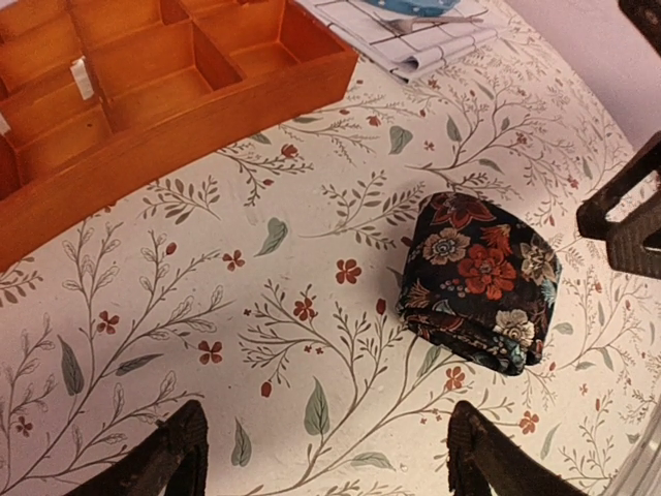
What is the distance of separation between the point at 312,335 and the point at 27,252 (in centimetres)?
18.9

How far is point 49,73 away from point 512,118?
457 millimetres

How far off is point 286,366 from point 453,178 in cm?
18.9

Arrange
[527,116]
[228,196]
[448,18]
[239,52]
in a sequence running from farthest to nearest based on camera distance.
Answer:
[448,18], [527,116], [239,52], [228,196]

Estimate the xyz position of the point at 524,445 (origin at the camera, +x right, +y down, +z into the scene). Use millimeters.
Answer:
(136, 140, 190)

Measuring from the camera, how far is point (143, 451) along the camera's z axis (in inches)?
2.50

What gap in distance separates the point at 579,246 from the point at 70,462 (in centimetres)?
42.2

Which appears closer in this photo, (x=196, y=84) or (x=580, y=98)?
(x=196, y=84)

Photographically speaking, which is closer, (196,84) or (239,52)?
(196,84)

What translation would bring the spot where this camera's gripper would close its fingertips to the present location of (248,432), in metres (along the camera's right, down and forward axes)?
(-0.042, 0.048, 0.071)

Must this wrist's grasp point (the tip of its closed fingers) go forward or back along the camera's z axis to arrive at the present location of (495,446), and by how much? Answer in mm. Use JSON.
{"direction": "back", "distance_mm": 28}

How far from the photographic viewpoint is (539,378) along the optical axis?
212mm

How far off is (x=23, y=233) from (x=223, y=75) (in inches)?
6.47

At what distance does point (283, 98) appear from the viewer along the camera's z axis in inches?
8.79

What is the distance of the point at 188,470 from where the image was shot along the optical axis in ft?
0.26

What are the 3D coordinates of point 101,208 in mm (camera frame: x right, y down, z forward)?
(-142, -22, 191)

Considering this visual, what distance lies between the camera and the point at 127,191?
198 mm

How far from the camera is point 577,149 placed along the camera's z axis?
339 millimetres

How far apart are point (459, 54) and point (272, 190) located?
273mm

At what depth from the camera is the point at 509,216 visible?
177mm

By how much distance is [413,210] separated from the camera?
24.3 cm

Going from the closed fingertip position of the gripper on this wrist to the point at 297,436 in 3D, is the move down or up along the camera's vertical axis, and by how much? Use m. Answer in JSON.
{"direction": "down", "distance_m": 0.052}

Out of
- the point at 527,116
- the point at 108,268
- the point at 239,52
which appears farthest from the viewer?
the point at 527,116

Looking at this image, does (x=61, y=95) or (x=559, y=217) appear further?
(x=559, y=217)

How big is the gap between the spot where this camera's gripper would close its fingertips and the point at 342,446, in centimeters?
9.8

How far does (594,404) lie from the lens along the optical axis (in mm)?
213

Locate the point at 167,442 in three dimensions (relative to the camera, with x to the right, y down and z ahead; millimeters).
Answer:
(-38, 47, 69)
